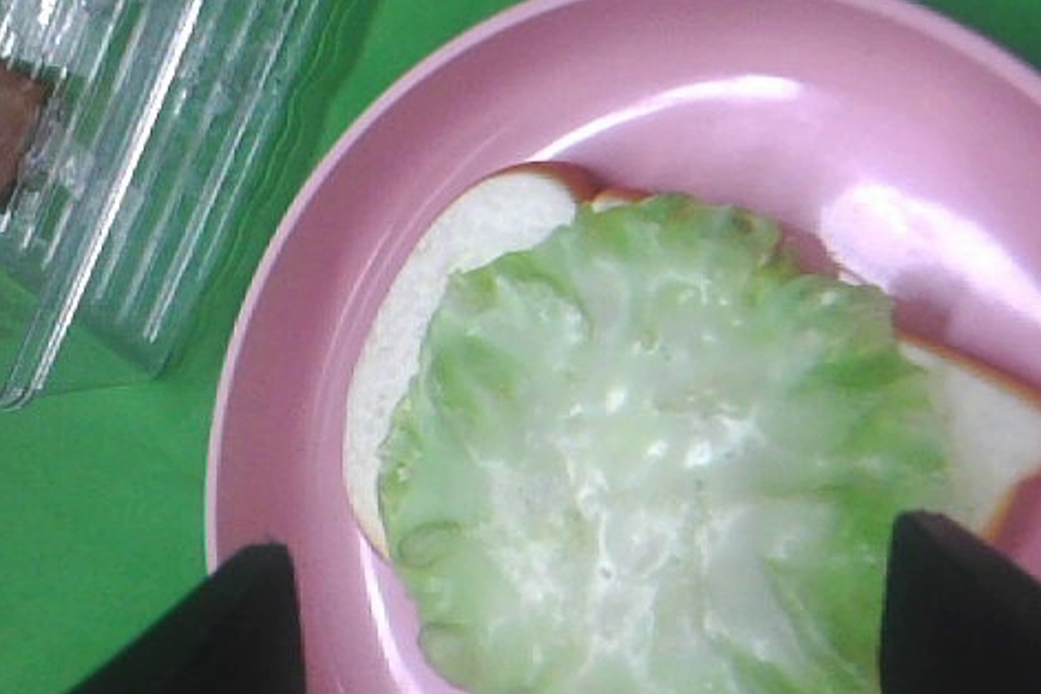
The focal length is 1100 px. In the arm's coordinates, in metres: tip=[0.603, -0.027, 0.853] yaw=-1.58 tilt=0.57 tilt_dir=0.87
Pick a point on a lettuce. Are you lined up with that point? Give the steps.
Lettuce: pixel (668, 489)
Where the gripper would land: (783, 487)
Error right in the image ≈ -0.023 m
Error up in the image ≈ -0.001 m
Image right, in the arm's axes = (cos(yaw), sin(yaw)) = (cos(-1.58), sin(-1.58)) = (-0.009, -1.000)
Image up, in the arm's axes = (-sin(yaw), cos(yaw)) = (1.000, -0.009)
Move = error right × image right + error up × image up = -0.023 × (-0.009, -1.000) + (-0.001) × (1.000, -0.009) = (-0.001, 0.023) m
Goal = tip + move = (0.603, -0.027) + (-0.001, 0.023) = (0.602, -0.004) m
Distance to move = √((-0.001)² + 0.023²) = 0.023 m
Lined up (within 0.02 m)? 0.023 ≥ 0.02, so no
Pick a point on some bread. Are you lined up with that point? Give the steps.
Bread: pixel (966, 425)
Where the gripper would land: (783, 487)
Error right in the image ≈ 0.031 m
Error up in the image ≈ 0.013 m
Image right, in the arm's axes = (cos(yaw), sin(yaw)) = (cos(-1.58), sin(-1.58)) = (-0.009, -1.000)
Image up, in the arm's axes = (-sin(yaw), cos(yaw)) = (1.000, -0.009)
Move = error right × image right + error up × image up = 0.031 × (-0.009, -1.000) + 0.013 × (1.000, -0.009) = (0.013, -0.031) m
Goal = tip + move = (0.603, -0.027) + (0.013, -0.031) = (0.616, -0.058) m
Distance to move = √(0.013² + (-0.031)²) = 0.034 m
Lined up (within 0.02 m)? 0.034 ≥ 0.02, so no
